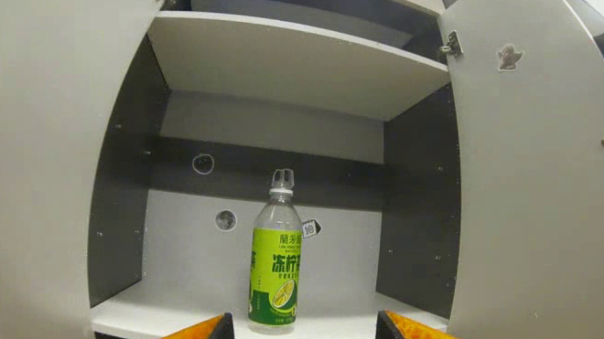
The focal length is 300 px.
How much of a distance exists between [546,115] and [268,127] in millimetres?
477

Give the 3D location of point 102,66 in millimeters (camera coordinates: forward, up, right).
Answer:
(218, 115, -190)

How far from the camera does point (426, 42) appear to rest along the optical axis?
0.483 m

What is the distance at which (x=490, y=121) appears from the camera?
0.328 metres

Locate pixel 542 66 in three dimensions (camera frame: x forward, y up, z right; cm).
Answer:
(23.5, 14.4, 27.3)

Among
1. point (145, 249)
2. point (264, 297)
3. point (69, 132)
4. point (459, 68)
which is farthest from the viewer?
point (145, 249)

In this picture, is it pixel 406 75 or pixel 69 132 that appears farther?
pixel 406 75

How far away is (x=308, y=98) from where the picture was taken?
0.566 m

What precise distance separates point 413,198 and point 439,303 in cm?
21.6

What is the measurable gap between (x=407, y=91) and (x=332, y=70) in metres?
0.148

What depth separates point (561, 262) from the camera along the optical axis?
19.0cm

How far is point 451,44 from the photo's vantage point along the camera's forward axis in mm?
407

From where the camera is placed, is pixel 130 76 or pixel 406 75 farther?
pixel 406 75

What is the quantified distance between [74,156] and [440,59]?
1.745ft

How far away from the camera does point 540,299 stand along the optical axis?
0.656 ft

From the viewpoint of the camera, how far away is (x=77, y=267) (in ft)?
0.653

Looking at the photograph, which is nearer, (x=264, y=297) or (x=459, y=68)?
(x=264, y=297)

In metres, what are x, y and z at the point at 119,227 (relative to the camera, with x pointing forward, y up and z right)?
(0.363, -0.089, -0.266)

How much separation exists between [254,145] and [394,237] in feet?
1.107

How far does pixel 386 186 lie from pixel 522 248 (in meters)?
0.367

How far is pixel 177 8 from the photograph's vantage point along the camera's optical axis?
382 mm

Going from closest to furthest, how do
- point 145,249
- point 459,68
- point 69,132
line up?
1. point 69,132
2. point 459,68
3. point 145,249

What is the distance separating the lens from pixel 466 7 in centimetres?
36.5
